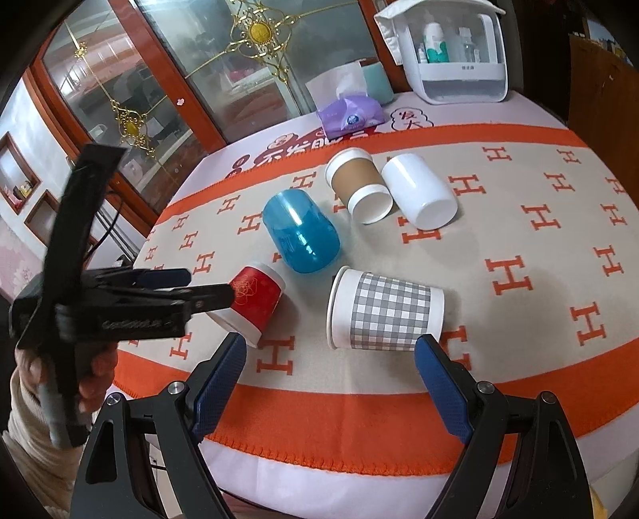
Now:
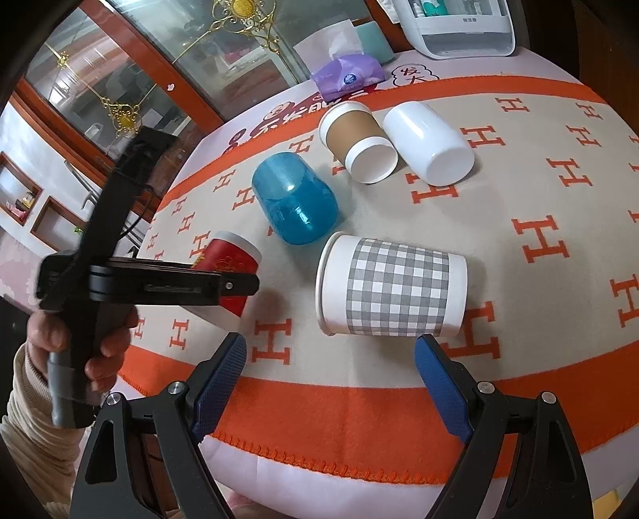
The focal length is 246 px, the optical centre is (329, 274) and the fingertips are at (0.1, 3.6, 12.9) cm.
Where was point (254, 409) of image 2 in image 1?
[256, 414]
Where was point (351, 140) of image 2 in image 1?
[354, 185]
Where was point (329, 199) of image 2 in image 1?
[332, 235]
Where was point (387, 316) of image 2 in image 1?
[382, 333]
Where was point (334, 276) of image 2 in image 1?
[342, 301]
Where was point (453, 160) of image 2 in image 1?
[440, 209]
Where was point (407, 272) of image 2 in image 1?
[398, 300]
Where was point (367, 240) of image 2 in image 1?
[368, 274]
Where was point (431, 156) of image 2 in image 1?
[421, 205]
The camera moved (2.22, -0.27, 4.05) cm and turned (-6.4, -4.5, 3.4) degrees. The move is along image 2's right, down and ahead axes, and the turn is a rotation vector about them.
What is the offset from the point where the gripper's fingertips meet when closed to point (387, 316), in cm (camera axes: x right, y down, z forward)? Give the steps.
Same point in image 1: (382, 333)
Lens distortion: small
Without the rotation = (382, 333) rotated by (6.4, 4.5, -3.4) degrees = (404, 302)
Shift in x = 404 − 387 = 17 px
Pixels from centre = 404 − 329 = 75 px
Depth = (focal length × move right − pixels from centre × move ahead) / shift = (246 × 2.22 − 75 × 4.05) / 17 = (546.12 − 303.75) / 17 = 242.37 / 17 = 14.3 cm
Right of the camera ≈ 3.5 cm
Down from the camera ≈ 2.5 cm
From the fingertips = (right, down, depth) − fingertips = (3.5, 2.5, 14.3) − (0.1, 3.6, 12.9) = (3.4, -1.1, 1.4) cm
If I closed now, would that point be between the fingertips? no
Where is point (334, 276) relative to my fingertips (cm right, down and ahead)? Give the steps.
Same point in image 1: (342, 301)
Lens distortion: small
Without the rotation = (342, 301) rotated by (6.4, 4.5, -3.4) degrees = (362, 272)
Shift in x = 362 − 334 = 28 px
Pixels from centre = 362 − 329 = 33 px
Depth = (focal length × move right − pixels from centre × move ahead) / shift = (246 × 2.22 − 33 × 4.05) / 28 = (546.12 − 133.65) / 28 = 412.47 / 28 = 14.7 cm
Right of the camera = (x − centre x) × depth / focal length = (334 − 329) × 14.7 / 246 = 0.3 cm
Down from the camera = (y − centre y) × depth / focal length = (276 − 274) × 14.7 / 246 = 0.1 cm
From the fingertips = (right, down, depth) − fingertips = (0.3, 0.1, 14.7) − (0.1, 3.6, 12.9) = (0.2, -3.5, 1.8) cm
If I closed now, would that point be between the fingertips? no
